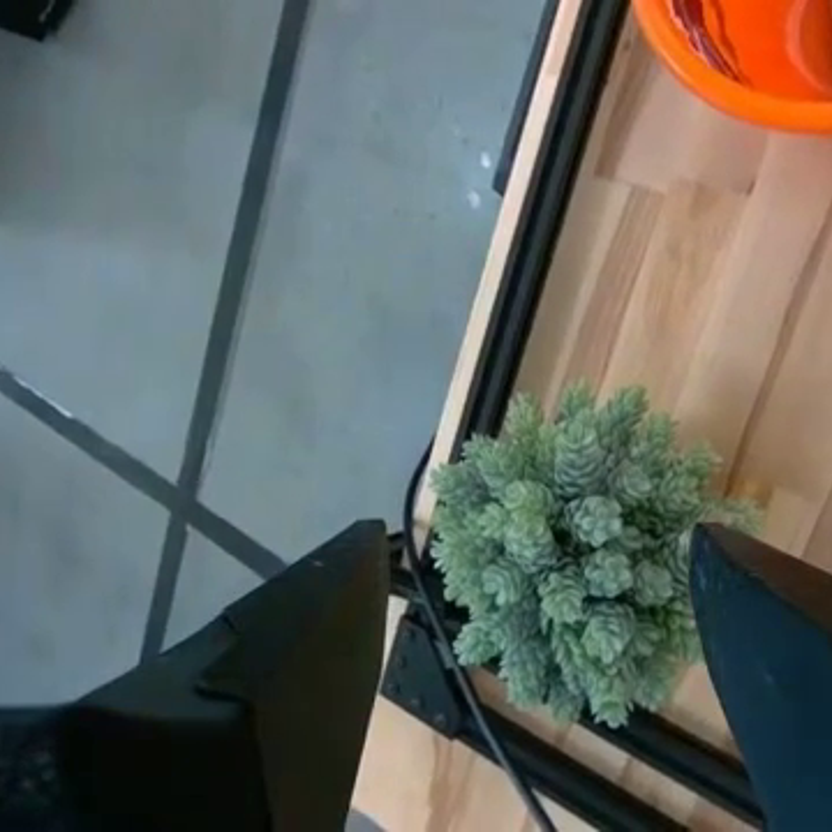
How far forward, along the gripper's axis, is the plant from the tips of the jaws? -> 186 mm
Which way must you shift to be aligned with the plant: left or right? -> right
